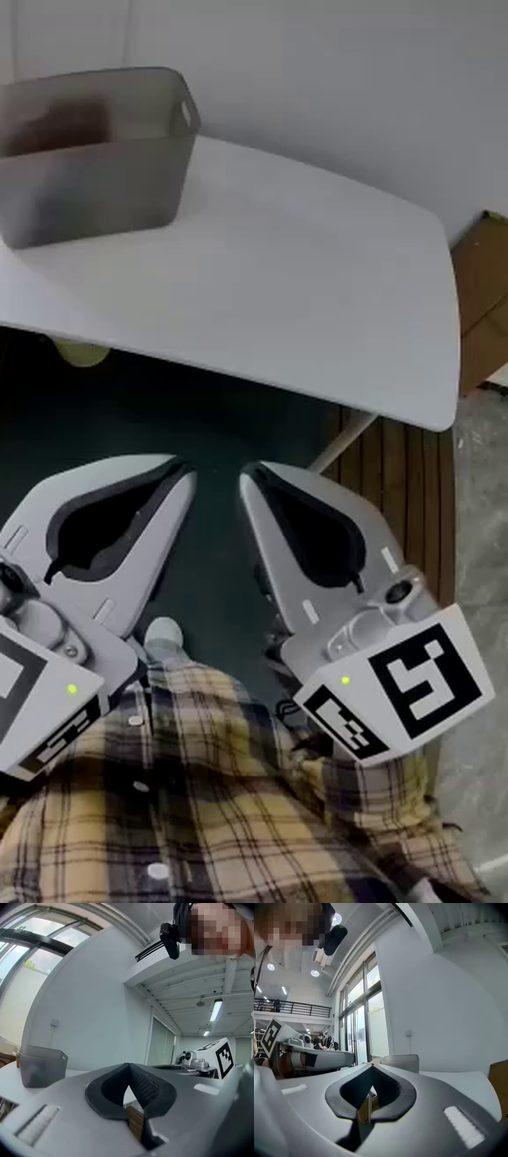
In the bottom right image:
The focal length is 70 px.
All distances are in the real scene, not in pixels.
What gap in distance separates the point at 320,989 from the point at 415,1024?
6398mm

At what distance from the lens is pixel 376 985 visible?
6.445ft

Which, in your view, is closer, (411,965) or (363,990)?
(411,965)

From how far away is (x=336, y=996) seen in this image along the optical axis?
4201mm

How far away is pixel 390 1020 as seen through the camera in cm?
132.6

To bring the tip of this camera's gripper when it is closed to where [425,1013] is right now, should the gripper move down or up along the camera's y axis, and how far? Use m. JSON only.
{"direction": "up", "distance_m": 0.265}

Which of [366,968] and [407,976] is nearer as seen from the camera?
[407,976]

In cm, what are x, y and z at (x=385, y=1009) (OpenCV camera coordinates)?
(8.4, -39.1, 139.8)

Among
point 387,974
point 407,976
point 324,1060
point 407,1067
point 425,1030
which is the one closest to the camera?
point 324,1060

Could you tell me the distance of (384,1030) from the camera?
186.6cm

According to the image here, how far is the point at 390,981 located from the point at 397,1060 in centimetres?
143.9

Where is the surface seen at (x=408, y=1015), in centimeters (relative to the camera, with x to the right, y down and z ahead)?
(42.5, -21.4, 112.1)

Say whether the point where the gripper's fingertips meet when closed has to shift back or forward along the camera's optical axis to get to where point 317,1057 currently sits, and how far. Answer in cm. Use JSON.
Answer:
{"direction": "back", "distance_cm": 2.6}

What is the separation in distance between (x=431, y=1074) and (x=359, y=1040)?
7.674 ft

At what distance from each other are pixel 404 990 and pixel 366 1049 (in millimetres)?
1821

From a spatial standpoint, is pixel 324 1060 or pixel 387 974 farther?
pixel 387 974

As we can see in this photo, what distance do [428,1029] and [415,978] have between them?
0.826 meters

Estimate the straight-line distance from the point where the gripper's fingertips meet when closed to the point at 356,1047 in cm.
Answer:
278.3

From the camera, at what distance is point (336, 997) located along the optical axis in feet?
13.805

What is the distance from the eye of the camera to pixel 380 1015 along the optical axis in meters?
1.998

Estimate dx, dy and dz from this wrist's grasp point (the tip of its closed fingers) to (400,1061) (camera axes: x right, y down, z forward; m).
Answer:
(0.248, 0.322, 0.744)

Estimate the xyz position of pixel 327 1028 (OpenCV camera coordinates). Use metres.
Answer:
(-3.933, -0.105, 4.763)

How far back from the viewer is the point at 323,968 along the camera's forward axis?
9.730 ft

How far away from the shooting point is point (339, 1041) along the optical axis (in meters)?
3.942

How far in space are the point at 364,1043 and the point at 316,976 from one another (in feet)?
19.282

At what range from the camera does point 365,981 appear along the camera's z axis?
8.275 feet

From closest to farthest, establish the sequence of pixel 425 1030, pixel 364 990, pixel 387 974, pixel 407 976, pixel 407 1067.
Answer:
1. pixel 407 1067
2. pixel 425 1030
3. pixel 407 976
4. pixel 387 974
5. pixel 364 990
